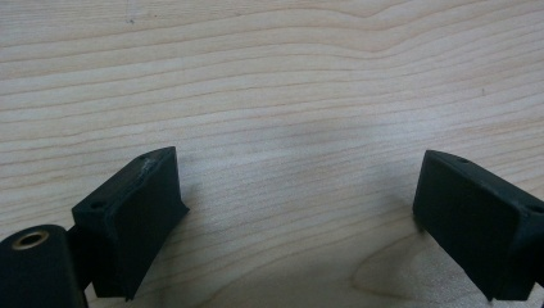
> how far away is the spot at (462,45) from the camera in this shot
~0.136 m
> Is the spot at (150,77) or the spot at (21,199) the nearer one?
the spot at (21,199)
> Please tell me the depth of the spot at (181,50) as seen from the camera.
~0.134 m
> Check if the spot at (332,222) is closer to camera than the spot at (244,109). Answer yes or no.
yes
